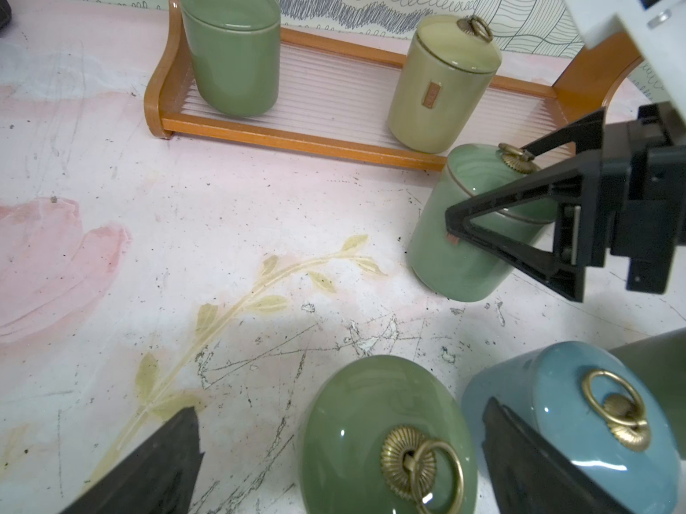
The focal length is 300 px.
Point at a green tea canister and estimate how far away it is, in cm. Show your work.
Pixel: (233, 59)
Edges: (191, 58), (279, 58)
Size in the image = 279 - 191 = 88 px
True size ≈ 7.0 cm
Distance = focal length · true size / size in the image = 300 · 7.0 / 88 = 23.9 cm
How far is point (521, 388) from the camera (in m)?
0.15
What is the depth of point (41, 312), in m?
0.19
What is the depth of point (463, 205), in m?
0.18
